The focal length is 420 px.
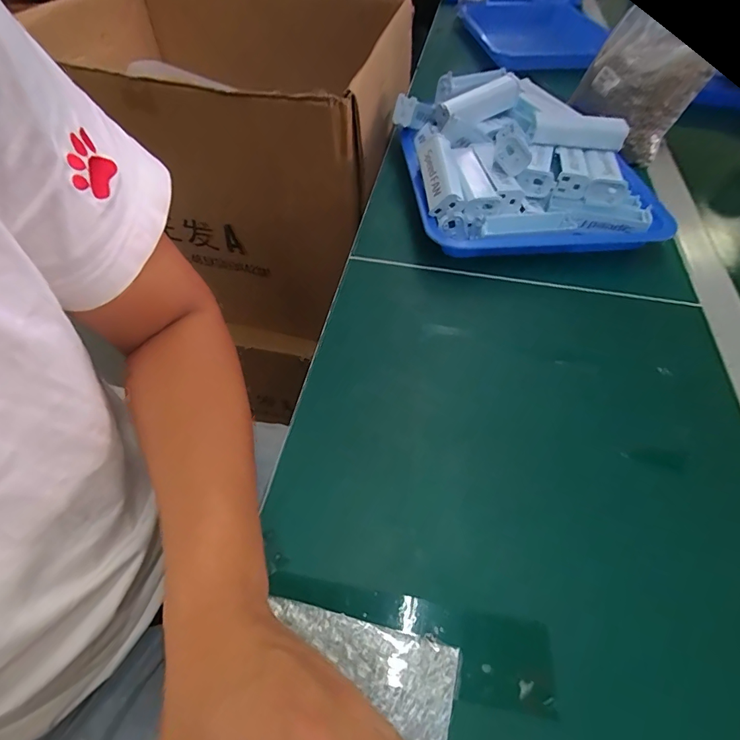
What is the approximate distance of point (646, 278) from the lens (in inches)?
16.30

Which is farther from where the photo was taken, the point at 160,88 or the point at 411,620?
the point at 160,88

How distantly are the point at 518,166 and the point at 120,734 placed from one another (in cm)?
60.7

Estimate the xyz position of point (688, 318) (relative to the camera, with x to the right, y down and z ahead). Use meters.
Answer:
(0.310, -0.050, 0.408)

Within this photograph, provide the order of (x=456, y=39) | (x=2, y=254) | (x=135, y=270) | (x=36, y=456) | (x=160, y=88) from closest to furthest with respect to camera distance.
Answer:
1. (x=2, y=254)
2. (x=36, y=456)
3. (x=135, y=270)
4. (x=160, y=88)
5. (x=456, y=39)

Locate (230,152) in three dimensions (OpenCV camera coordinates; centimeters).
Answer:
(-16.6, -25.9, 49.9)

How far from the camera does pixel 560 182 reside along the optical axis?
0.446 metres

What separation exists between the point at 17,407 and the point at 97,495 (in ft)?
0.277

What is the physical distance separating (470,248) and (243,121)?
0.292 m

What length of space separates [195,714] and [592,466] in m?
0.291

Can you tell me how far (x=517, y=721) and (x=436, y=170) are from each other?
1.478 ft

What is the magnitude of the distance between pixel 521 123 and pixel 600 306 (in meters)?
0.250

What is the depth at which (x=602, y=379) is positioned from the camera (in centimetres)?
35.5

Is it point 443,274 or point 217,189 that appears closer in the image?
point 443,274

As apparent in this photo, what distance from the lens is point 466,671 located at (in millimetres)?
232

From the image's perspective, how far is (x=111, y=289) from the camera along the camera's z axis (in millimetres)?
258

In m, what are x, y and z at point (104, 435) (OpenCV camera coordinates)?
(-0.169, 0.041, 0.267)

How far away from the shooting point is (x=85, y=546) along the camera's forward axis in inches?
10.68

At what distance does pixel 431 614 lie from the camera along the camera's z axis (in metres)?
0.248

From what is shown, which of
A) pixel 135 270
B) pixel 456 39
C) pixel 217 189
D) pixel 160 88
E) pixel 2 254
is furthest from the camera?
pixel 456 39

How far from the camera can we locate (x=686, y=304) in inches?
16.30

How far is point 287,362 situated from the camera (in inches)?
29.41

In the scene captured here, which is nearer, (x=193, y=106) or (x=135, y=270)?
(x=135, y=270)
